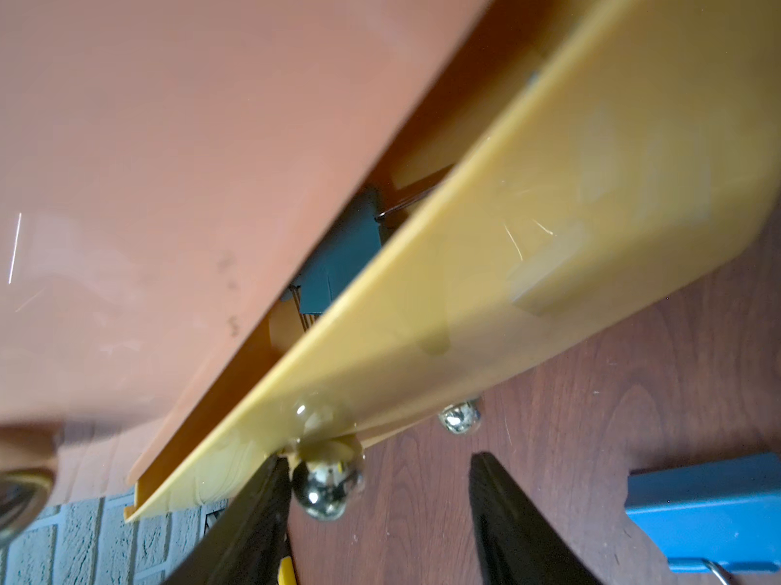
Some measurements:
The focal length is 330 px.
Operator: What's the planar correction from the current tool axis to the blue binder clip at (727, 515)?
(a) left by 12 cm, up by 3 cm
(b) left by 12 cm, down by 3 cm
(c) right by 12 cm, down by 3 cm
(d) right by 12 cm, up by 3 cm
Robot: (c) right by 12 cm, down by 3 cm
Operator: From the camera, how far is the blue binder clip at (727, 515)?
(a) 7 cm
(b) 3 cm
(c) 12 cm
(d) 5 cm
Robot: (c) 12 cm
